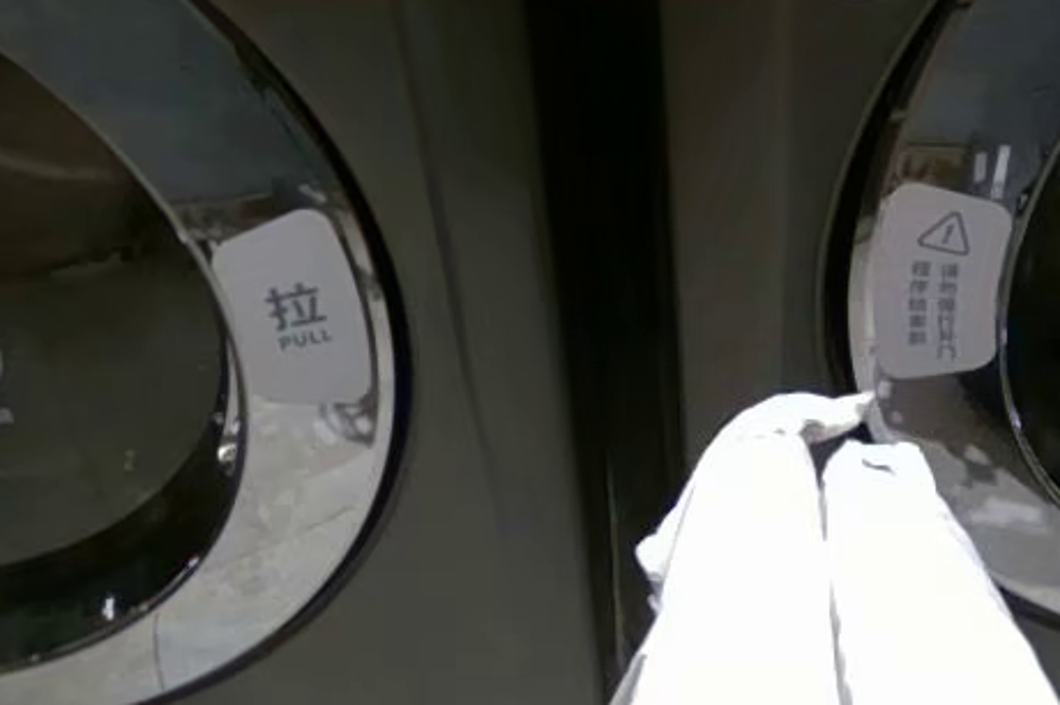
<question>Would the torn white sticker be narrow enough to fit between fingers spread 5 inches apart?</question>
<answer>yes</answer>
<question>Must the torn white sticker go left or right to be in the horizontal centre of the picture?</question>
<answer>left</answer>
